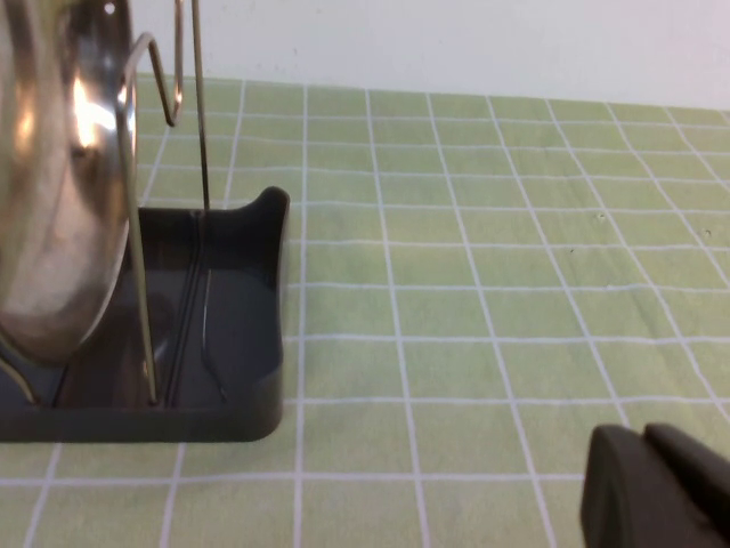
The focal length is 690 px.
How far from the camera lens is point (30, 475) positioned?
28.0 centimetres

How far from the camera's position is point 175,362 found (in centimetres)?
33.2

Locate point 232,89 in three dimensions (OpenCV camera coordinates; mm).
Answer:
(-101, -155, 539)

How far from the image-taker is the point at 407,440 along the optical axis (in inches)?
12.29

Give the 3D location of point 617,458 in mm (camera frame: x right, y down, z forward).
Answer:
(37, 25, 101)

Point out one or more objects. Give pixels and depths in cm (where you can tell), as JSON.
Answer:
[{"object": "lid", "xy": [57, 204]}, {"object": "dark grey rack", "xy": [229, 343], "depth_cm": 34.6}]

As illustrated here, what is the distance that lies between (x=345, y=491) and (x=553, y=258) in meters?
0.211

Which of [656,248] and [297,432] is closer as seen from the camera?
[297,432]

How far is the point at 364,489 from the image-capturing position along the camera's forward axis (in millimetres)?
292

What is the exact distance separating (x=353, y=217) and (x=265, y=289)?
87 mm

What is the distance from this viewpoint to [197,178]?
1.462ft

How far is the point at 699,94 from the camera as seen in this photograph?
0.593 metres

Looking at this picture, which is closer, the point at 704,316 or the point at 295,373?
the point at 295,373

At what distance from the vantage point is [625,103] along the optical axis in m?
0.594

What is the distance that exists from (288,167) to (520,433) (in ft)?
0.793

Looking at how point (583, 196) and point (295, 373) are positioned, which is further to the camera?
point (583, 196)

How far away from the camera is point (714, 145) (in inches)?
21.87

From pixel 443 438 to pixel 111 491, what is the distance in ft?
0.467
